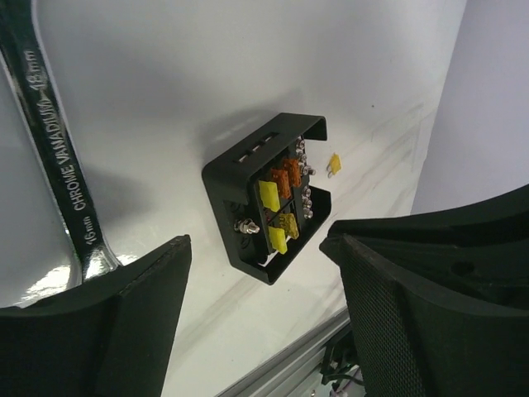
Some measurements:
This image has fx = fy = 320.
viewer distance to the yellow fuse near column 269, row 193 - 7 in.
